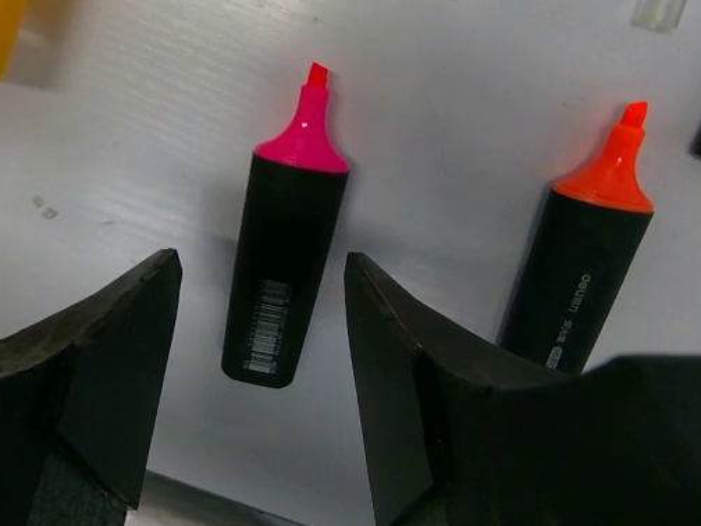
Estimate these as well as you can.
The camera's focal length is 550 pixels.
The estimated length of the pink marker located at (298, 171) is 0.098 metres.
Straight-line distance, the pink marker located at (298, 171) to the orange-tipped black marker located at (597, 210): 0.081 metres.
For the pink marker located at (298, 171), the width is 0.026 metres.
